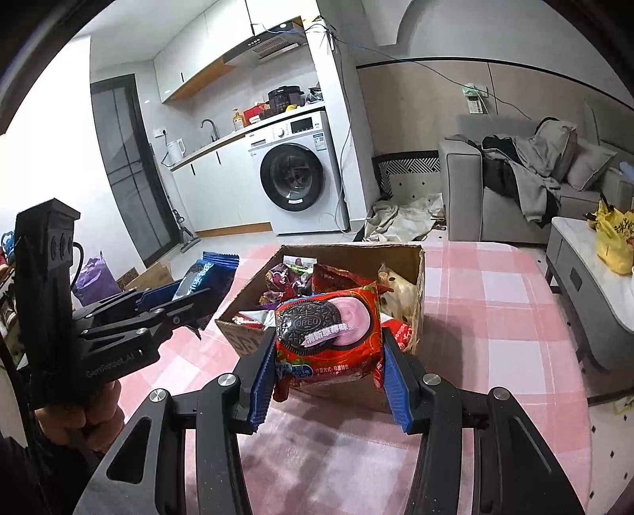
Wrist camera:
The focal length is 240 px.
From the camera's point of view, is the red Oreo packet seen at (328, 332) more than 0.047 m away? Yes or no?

Yes.

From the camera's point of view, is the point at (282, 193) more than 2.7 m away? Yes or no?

No.

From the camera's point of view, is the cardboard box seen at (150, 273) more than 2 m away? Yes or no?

No.

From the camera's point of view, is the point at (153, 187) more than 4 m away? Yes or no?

No.

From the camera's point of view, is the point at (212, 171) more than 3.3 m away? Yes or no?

No.

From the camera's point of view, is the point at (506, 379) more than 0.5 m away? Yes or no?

No.

